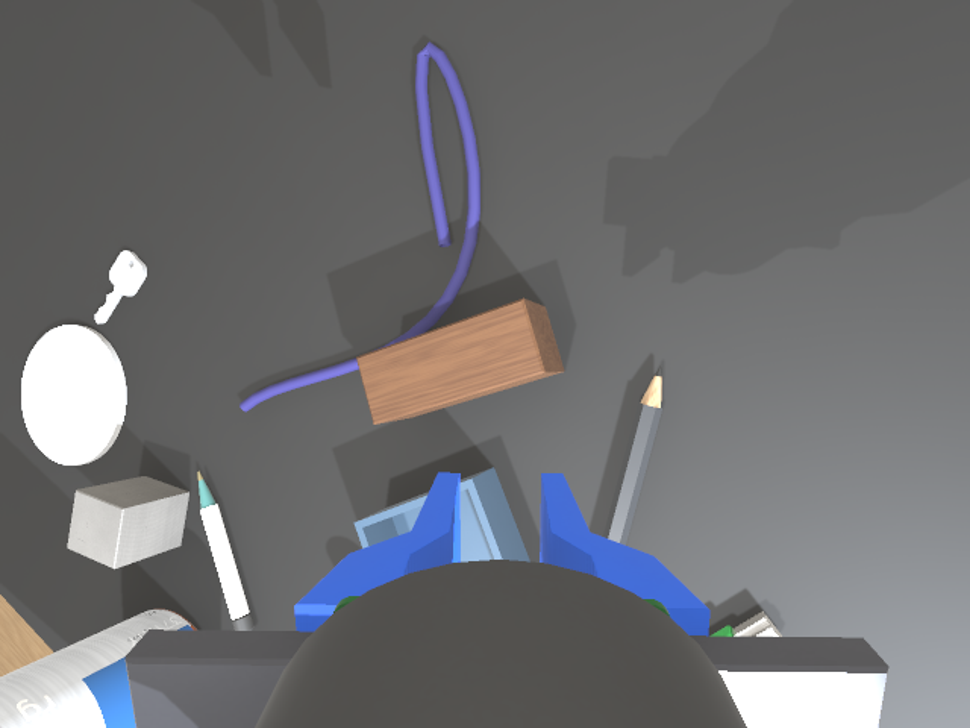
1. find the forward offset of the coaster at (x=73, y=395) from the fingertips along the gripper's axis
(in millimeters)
About 240 mm, forward only.
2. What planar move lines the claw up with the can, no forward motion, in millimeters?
Go 199 mm to the left and 148 mm down.
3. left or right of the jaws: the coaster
Confirmed: left.
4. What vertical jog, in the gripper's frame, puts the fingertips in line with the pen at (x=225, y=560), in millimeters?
118 mm down relative to the gripper axis.
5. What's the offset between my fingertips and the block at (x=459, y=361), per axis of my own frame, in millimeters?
It needs 17 mm to the left, 8 mm up and 126 mm forward.
